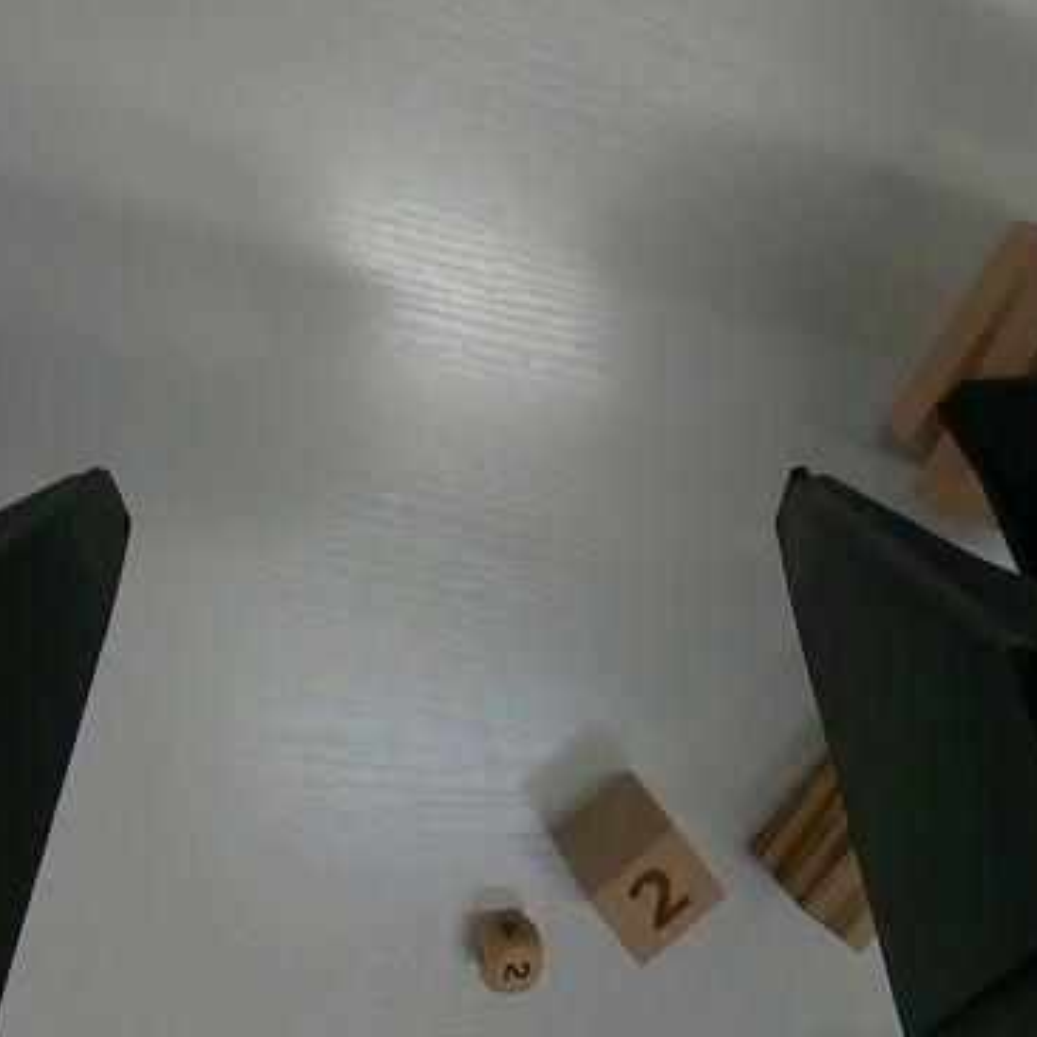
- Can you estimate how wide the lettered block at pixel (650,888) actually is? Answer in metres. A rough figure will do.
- The lettered block at pixel (650,888): about 0.03 metres.
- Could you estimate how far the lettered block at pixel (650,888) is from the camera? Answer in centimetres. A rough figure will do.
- That's 29 centimetres.
